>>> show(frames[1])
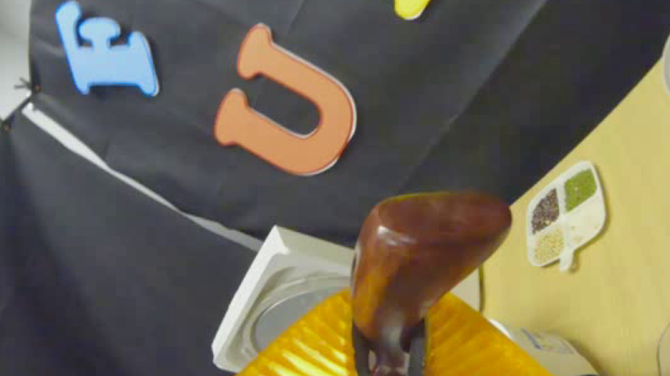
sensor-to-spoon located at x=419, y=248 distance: 3 inches
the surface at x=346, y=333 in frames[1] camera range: 4 inches
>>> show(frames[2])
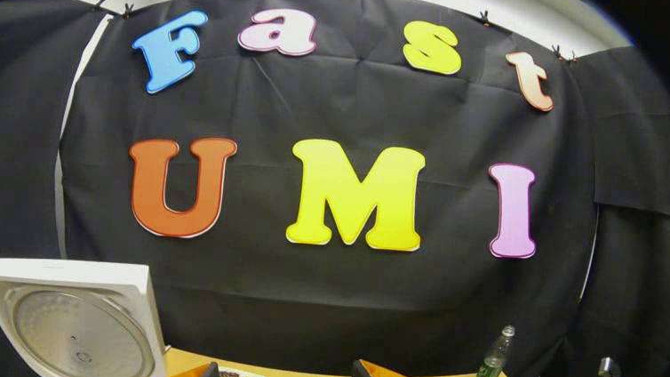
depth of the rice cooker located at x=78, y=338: 7 inches
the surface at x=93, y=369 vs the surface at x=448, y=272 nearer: the surface at x=93, y=369
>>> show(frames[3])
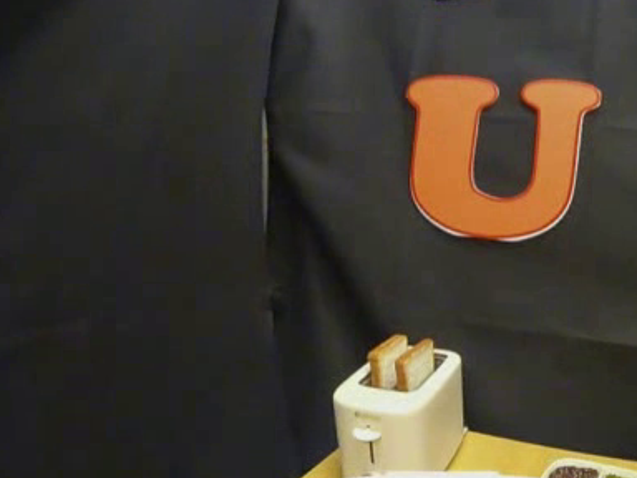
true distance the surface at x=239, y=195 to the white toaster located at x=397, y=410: 20 inches
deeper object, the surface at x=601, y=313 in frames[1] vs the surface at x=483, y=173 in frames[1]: the surface at x=483, y=173 in frames[1]
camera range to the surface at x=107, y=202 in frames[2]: 24 inches
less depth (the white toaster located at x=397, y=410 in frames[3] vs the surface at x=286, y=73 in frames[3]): the white toaster located at x=397, y=410 in frames[3]
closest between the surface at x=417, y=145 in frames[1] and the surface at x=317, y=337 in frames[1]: the surface at x=317, y=337 in frames[1]
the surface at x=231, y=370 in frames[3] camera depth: 36 inches
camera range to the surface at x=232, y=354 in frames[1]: 15 inches
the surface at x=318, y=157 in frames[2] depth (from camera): 28 inches
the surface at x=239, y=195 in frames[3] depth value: 36 inches
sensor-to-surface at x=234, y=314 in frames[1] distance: 14 inches
